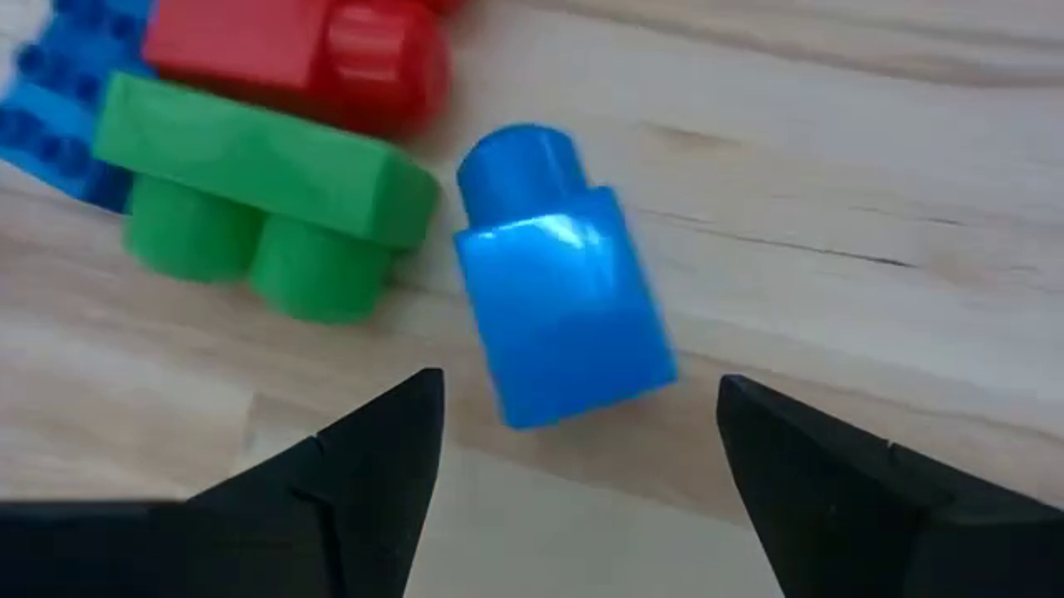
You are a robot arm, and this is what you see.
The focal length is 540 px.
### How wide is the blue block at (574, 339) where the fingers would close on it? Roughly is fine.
about 3 centimeters

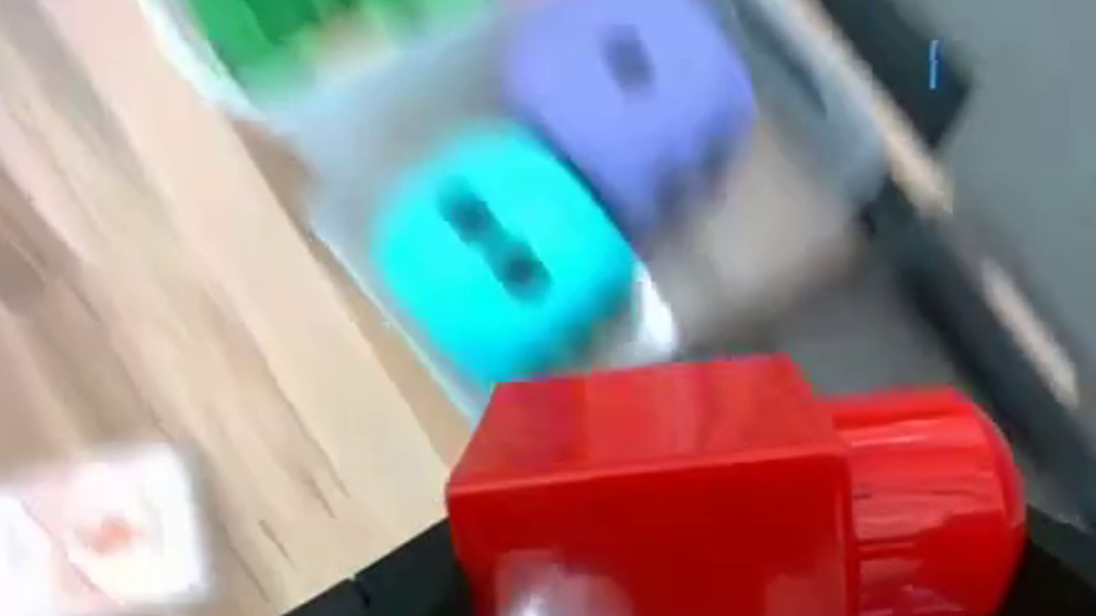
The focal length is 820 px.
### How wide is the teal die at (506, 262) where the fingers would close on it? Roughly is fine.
about 8 centimeters

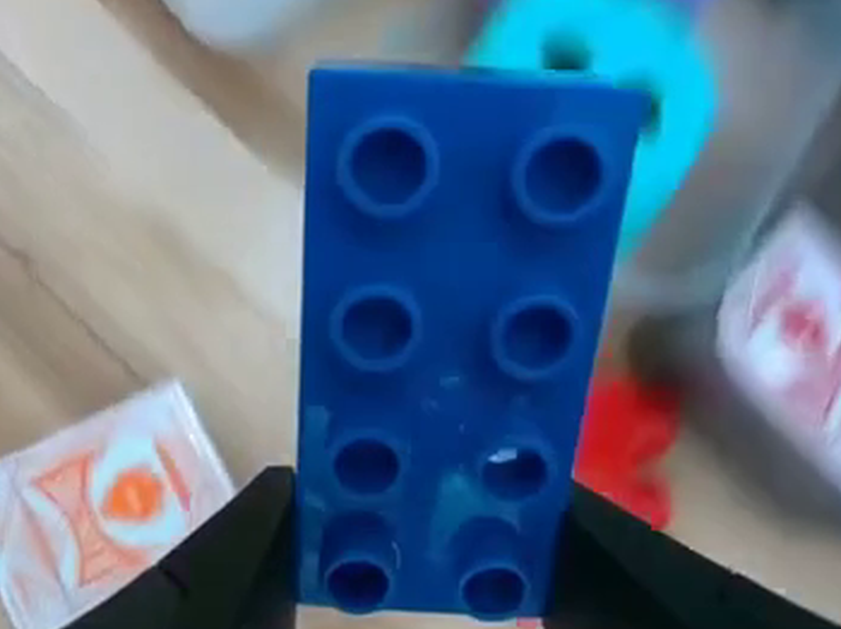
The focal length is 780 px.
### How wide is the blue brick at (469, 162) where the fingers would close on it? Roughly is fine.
about 3 centimeters

